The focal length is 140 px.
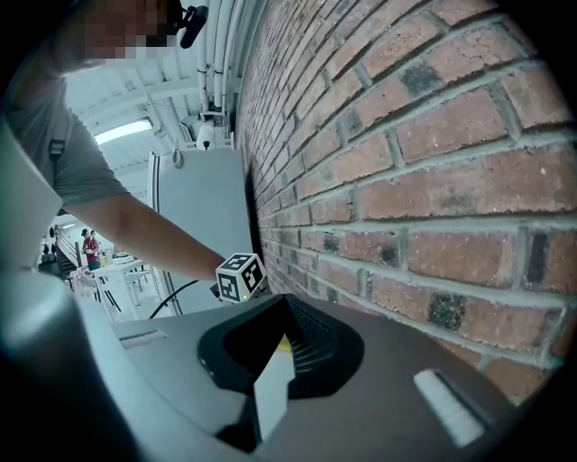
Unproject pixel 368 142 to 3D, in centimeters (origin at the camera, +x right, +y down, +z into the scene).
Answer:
(10.2, -11.2, 14.2)

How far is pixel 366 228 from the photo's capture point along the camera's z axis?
0.562 feet

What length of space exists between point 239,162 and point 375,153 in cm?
78.8

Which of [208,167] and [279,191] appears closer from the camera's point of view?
[279,191]

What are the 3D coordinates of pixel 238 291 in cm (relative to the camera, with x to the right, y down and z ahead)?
(-9.0, 11.2, 22.5)

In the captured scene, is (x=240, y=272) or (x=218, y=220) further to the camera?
(x=218, y=220)

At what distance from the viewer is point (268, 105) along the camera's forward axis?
16.67 inches

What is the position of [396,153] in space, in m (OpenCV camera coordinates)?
(0.118, -0.083, 0.114)

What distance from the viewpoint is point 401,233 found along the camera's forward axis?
0.127 m

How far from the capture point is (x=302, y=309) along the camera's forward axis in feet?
0.254

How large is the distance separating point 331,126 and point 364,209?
0.149 metres

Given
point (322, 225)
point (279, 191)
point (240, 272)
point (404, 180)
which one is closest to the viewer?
point (404, 180)

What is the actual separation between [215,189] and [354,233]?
0.746m

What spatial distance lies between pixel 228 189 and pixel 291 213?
516 millimetres

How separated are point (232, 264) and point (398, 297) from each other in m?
0.274

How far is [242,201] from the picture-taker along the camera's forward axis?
29.81 inches

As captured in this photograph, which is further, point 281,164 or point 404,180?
point 281,164

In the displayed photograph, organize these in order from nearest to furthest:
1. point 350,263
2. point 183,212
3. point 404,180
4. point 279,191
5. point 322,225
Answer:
point 404,180 < point 350,263 < point 322,225 < point 279,191 < point 183,212

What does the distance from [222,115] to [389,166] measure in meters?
2.134

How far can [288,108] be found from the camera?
298 millimetres

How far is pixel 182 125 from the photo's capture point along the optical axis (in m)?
1.437

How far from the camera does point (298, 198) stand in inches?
13.17

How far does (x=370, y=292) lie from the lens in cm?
17.2
